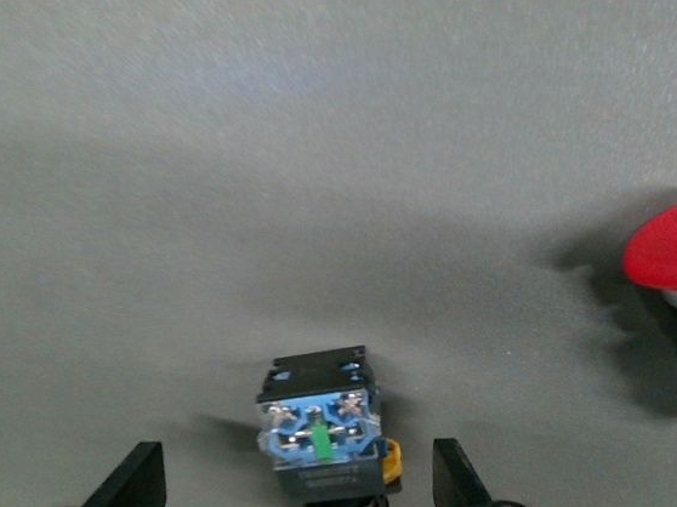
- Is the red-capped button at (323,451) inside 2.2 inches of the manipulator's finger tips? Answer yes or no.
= Yes
